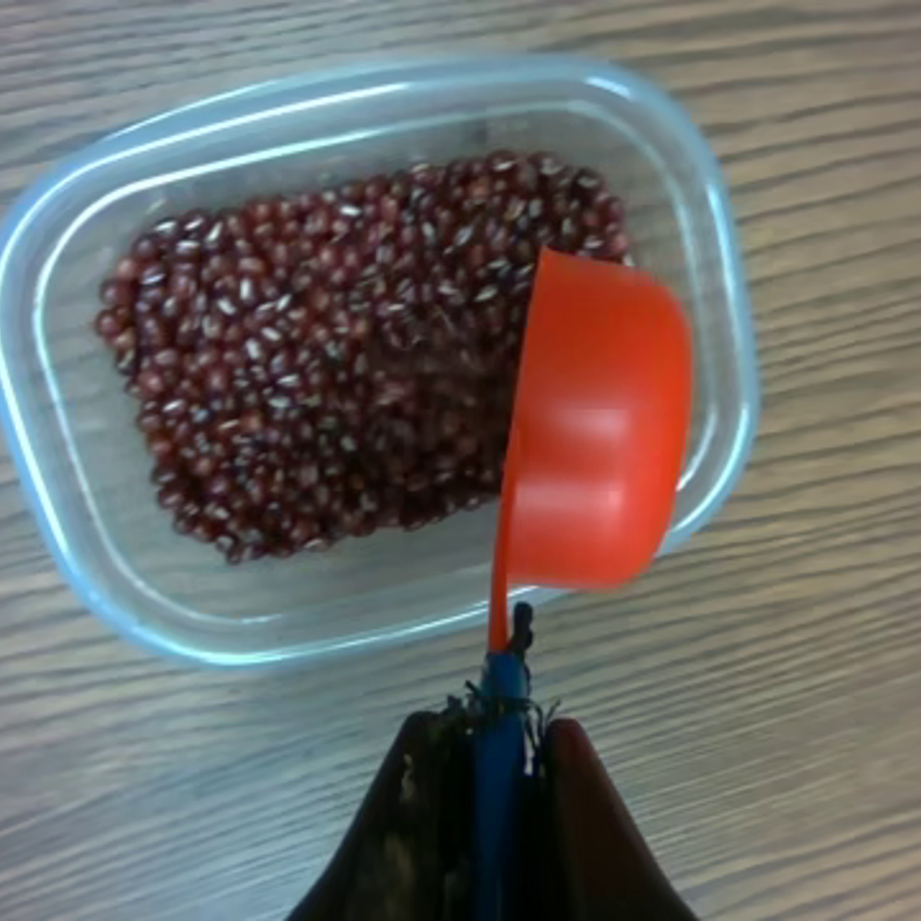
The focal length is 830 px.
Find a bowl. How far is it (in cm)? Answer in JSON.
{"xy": [285, 136], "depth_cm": 16.6}
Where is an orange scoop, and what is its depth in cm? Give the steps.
Pixel: (605, 382)
Edge pixels: (576, 587), (622, 266)
Size in pixels = sqrt((622 - 576)^2 + (587 - 266)^2) = 324 px
Physical size: about 6.1 cm
Depth = focal length * physical size / size in pixels = 830 * 6.1 / 324 = 15.6 cm
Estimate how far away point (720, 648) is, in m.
0.283
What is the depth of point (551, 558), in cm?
15.2
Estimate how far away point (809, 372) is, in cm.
27.1
